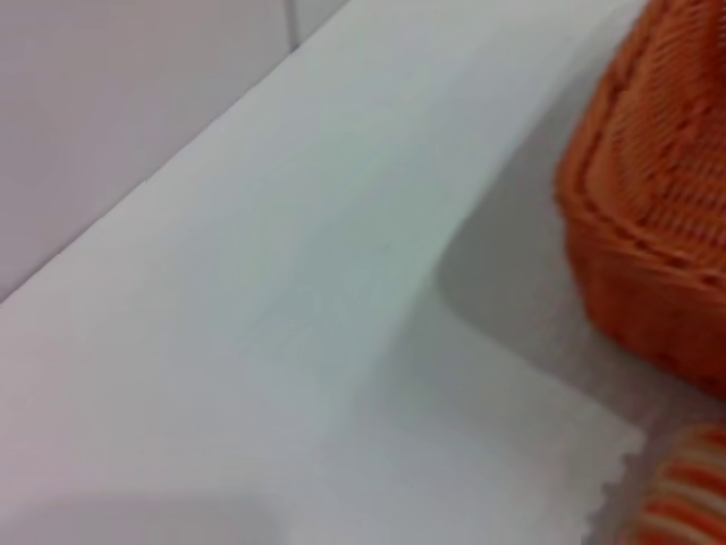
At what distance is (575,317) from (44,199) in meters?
0.26

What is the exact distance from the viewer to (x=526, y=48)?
1.522ft

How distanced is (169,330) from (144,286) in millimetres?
30

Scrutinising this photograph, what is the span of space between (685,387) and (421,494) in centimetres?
13.3

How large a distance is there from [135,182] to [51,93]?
0.258 feet

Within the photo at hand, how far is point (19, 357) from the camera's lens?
0.32 metres

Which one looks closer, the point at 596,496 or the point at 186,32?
the point at 596,496

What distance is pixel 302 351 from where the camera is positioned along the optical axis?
32.5 centimetres

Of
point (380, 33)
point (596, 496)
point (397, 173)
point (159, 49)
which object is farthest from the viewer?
point (380, 33)

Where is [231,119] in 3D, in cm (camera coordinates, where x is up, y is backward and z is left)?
(9.3, -41.5, 7.4)

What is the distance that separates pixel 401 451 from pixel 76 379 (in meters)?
0.15

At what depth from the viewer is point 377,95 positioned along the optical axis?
43.2 cm

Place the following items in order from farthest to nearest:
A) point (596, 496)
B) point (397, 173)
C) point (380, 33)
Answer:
point (380, 33)
point (397, 173)
point (596, 496)

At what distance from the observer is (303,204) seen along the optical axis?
379mm

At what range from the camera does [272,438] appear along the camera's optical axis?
0.985 feet

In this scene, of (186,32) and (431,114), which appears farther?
(431,114)

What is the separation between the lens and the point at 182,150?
399mm

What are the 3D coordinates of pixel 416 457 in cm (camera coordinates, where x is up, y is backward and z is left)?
(-7.8, -29.7, -2.6)

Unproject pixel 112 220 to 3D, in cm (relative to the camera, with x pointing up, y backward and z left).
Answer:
(2.9, -36.8, 12.8)

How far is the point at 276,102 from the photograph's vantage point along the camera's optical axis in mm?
425

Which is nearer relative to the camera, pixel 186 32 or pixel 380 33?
pixel 186 32

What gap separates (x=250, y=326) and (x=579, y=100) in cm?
25.3

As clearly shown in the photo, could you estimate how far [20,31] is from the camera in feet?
0.90
